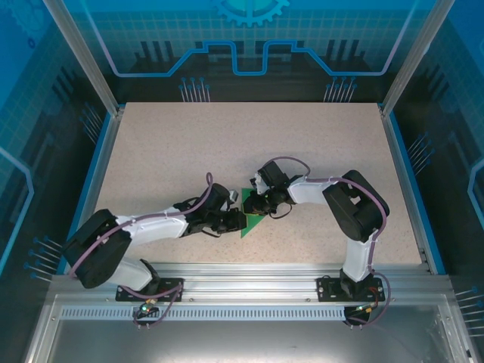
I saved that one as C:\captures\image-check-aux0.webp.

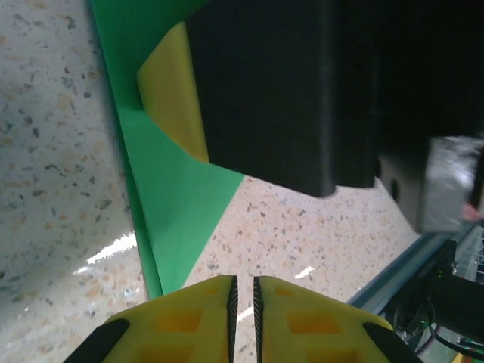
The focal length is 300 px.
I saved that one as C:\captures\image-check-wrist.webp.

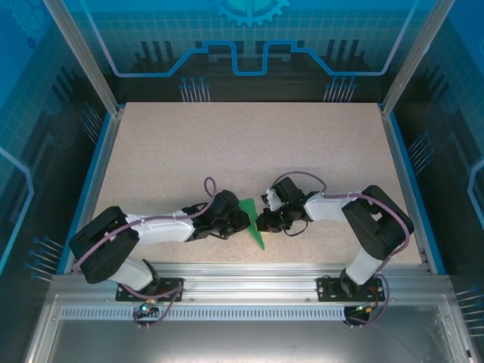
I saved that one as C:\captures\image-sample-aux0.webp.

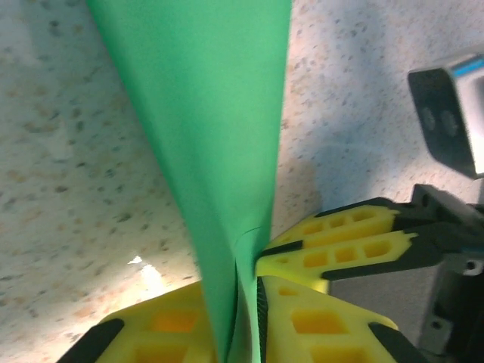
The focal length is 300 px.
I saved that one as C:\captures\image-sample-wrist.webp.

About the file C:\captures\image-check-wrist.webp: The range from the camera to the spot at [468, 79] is 0.051 metres.
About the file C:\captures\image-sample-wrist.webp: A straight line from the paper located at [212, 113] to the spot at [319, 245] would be 0.075 metres long.
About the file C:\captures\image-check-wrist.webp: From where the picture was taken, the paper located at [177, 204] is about 0.124 metres away.
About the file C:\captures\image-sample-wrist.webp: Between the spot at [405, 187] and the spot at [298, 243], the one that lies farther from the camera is the spot at [405, 187].
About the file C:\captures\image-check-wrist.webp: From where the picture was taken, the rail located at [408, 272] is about 0.333 metres away.
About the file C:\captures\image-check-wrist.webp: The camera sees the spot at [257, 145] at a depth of 0.074 metres.
